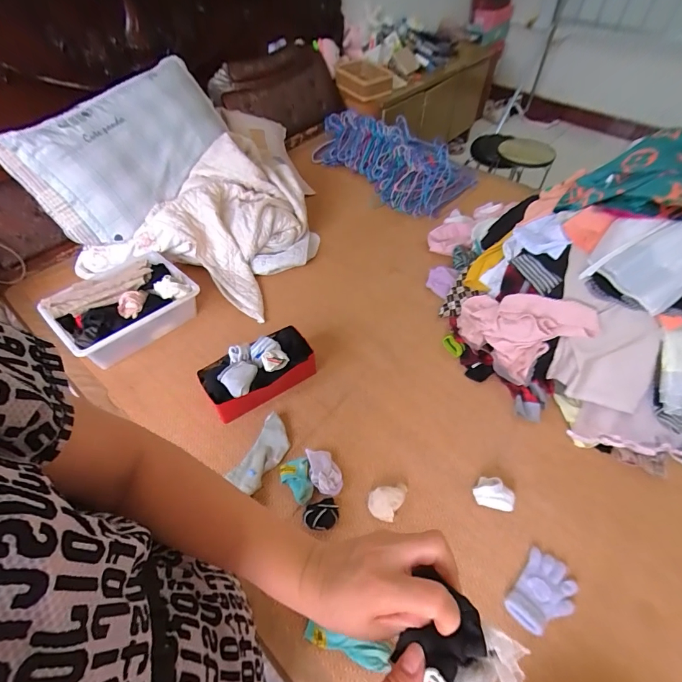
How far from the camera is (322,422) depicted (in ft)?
3.12

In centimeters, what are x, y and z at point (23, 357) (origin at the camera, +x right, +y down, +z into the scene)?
(-23.0, 1.2, 26.7)

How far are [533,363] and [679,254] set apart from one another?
380 mm

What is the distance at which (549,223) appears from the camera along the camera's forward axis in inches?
39.54

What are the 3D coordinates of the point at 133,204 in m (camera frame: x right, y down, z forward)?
(-0.690, -0.455, 1.224)

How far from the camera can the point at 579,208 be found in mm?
957

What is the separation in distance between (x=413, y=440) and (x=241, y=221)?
877mm

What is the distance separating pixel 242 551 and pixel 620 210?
1092 millimetres

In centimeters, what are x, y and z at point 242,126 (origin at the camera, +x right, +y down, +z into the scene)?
(-41.2, -89.8, 154.4)

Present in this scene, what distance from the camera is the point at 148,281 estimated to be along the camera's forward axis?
1079mm

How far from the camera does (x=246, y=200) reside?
128.3cm

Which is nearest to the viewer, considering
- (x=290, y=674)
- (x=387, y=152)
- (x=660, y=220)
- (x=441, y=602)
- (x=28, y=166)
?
(x=441, y=602)

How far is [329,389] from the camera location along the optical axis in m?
1.01

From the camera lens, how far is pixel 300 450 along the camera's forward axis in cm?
88.1

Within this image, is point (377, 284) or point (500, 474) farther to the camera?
point (377, 284)

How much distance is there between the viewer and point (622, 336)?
0.87 meters

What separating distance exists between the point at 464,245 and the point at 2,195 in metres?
1.50

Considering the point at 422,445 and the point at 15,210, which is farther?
the point at 15,210

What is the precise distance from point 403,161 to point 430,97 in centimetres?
71.6

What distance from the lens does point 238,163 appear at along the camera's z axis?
1.25m

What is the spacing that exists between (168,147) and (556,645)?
1683 mm

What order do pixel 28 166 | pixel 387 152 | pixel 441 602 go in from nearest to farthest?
1. pixel 441 602
2. pixel 28 166
3. pixel 387 152

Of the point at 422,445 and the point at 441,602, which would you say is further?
the point at 422,445
